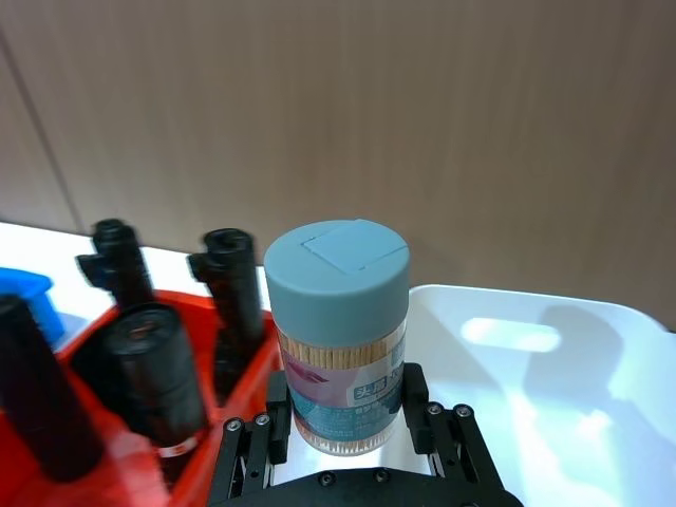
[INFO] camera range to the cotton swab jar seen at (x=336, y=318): 110 millimeters
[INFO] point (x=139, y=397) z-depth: 239 millimeters
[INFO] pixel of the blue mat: Blue mat not found
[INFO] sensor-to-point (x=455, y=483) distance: 103 millimeters
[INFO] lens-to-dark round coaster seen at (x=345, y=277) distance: Can't see any dark round coaster
